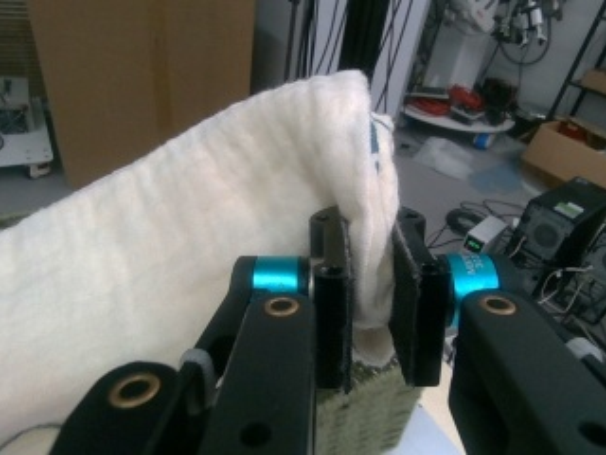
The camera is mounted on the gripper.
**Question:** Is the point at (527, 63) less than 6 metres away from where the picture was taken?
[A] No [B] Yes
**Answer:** B

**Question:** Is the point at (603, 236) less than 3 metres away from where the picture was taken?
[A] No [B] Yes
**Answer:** B

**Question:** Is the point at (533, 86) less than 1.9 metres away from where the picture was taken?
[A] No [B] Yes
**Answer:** A

